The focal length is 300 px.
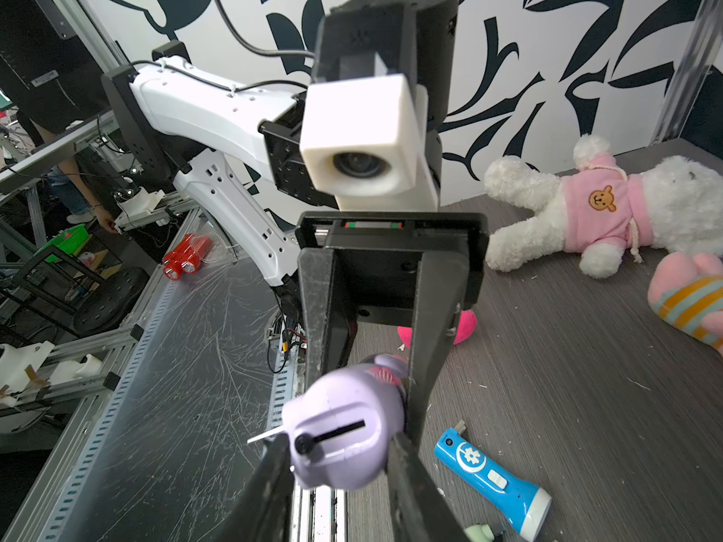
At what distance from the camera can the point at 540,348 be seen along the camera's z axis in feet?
1.46

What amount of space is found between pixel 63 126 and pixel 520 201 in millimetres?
983

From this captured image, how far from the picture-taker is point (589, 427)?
1.219ft

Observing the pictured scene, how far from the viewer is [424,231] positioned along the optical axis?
159 millimetres

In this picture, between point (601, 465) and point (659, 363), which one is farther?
point (659, 363)

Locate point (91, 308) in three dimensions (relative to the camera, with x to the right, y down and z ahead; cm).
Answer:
(-103.9, 13.3, 110.9)

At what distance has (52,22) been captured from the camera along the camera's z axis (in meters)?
0.55

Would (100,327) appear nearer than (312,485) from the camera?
No

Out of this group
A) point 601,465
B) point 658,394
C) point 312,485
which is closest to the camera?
point 312,485

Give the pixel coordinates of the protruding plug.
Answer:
[263,436]

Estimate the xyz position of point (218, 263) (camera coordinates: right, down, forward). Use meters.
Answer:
(-0.386, -0.017, 0.794)

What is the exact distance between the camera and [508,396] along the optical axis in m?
0.42

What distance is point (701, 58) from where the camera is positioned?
57.3cm

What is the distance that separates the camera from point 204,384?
553mm

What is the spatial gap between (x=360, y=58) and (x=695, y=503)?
47.6 centimetres

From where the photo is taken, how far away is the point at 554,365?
0.43 meters

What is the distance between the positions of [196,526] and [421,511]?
49.8 centimetres

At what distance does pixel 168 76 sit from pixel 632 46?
76.6 centimetres
